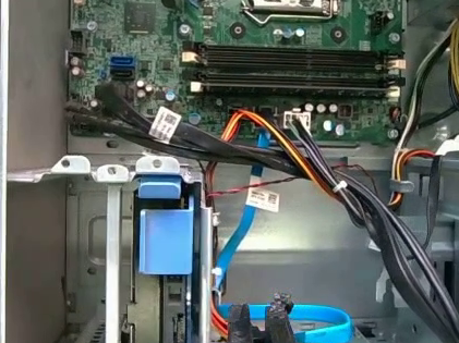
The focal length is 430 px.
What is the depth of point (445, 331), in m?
0.21
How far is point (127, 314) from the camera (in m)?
0.18
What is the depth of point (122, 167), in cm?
17.1
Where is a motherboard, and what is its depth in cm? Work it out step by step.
Location: (224, 0)
Edges: (71, 13), (402, 15)
Size in pixels = √((402 − 71)² + (15 − 13)²) = 331 px
Actual size ≈ 24.3 cm
Distance = focal length × actual size / size in pixels = 430 × 24.3 / 331 = 31.6 cm
